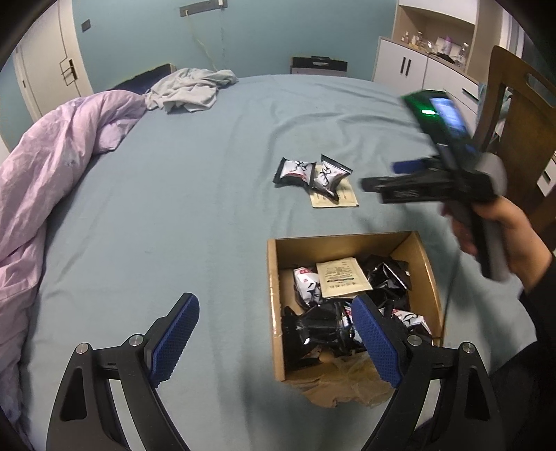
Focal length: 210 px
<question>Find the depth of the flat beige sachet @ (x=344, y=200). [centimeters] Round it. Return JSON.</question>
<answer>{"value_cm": 33}</answer>
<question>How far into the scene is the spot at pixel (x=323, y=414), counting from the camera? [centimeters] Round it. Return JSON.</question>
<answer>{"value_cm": 18}</answer>
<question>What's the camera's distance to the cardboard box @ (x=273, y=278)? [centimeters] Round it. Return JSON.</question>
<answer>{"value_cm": 19}</answer>
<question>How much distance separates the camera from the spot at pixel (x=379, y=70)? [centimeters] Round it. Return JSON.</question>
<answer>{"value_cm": 126}</answer>
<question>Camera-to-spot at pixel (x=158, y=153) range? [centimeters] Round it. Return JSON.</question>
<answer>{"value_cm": 42}</answer>
